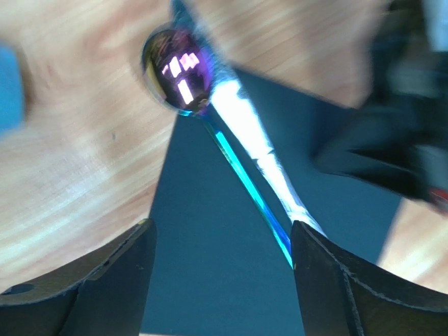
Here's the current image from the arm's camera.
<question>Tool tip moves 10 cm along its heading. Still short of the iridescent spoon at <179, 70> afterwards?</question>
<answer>no</answer>
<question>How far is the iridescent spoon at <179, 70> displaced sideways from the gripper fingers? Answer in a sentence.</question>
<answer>Compared with the fingertips, the iridescent spoon at <179, 70> sits off to the side by 25 mm left.</answer>
